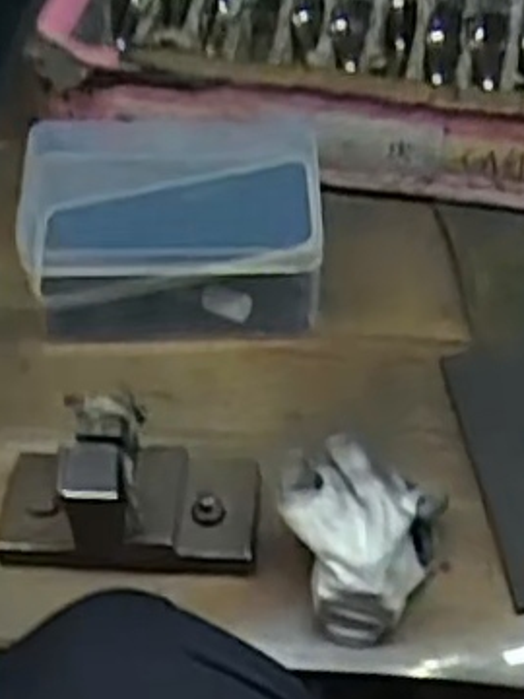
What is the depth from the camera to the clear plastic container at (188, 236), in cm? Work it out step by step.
Opposite edges: (15, 227), (322, 227)
Real span across the line of sight ≈ 19.5 cm
Span in pixels = 322 − 15 = 307 px
Focal length ≈ 1170 px
Distance = focal length × real span / span in pixels = 1170 × 19.5 / 307 = 74.3 cm
